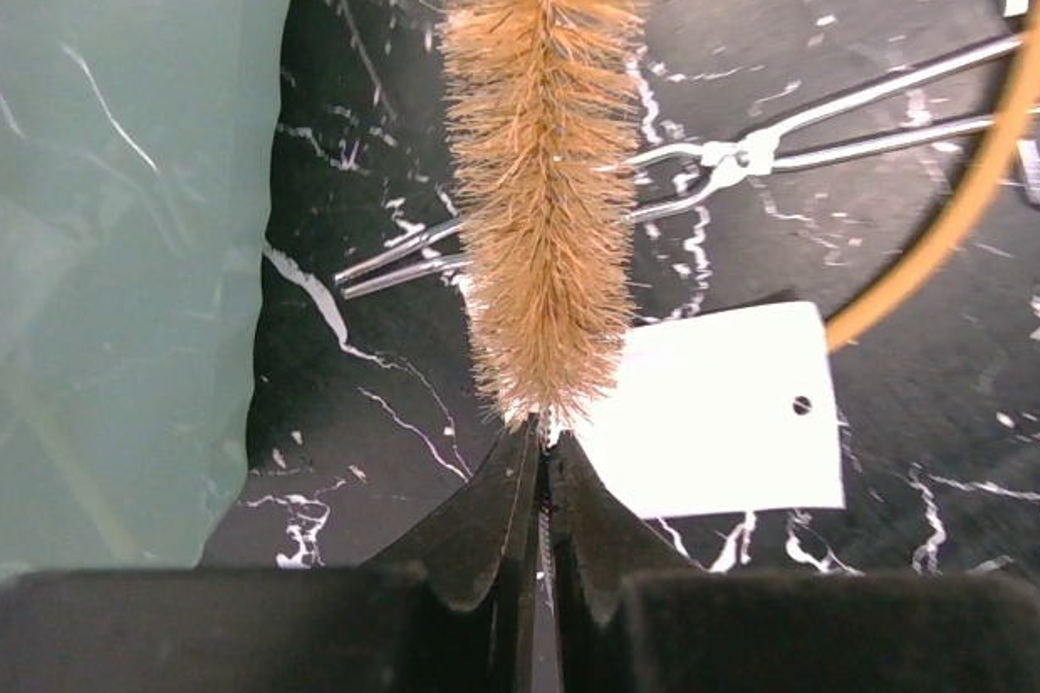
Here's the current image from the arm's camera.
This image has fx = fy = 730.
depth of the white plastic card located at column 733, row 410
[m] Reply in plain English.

It's roughly 0.21 m from the lens.

